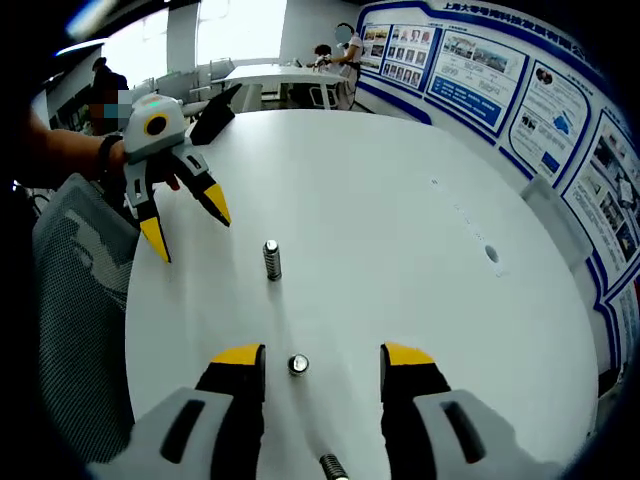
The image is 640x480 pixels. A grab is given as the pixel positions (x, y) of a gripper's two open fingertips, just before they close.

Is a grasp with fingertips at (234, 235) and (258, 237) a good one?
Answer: No

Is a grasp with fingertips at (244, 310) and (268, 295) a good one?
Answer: No

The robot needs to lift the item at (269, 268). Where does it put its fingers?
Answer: [[264, 283], [280, 244]]

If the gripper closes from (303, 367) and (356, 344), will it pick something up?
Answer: No

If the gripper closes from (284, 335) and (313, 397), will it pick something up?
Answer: Yes

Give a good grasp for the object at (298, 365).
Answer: [[276, 359], [318, 371]]

